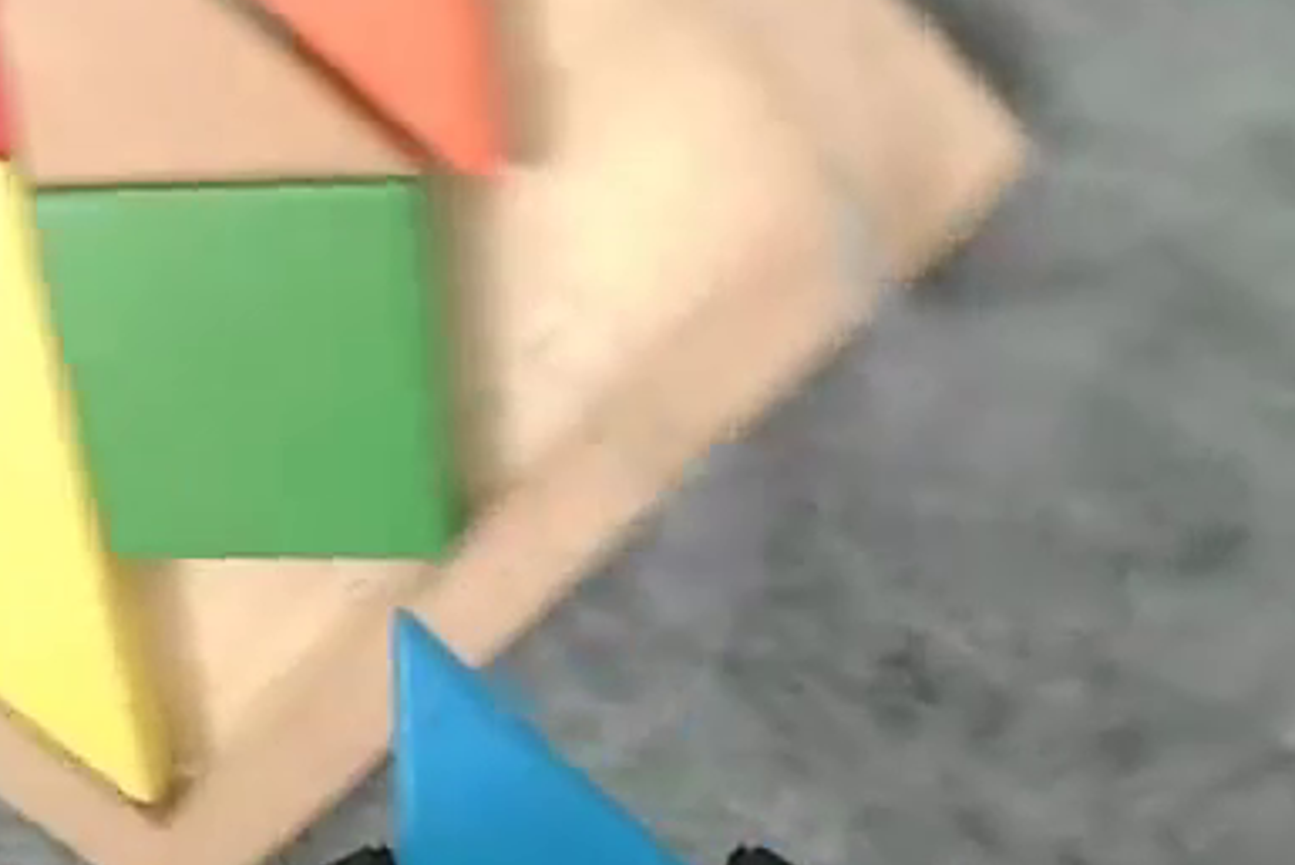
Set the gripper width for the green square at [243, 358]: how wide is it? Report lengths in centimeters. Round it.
roughly 4 cm
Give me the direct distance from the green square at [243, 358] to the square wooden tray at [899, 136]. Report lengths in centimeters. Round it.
roughly 6 cm
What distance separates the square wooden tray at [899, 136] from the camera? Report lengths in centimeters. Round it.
roughly 13 cm
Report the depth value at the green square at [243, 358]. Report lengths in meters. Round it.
roughly 0.14 m
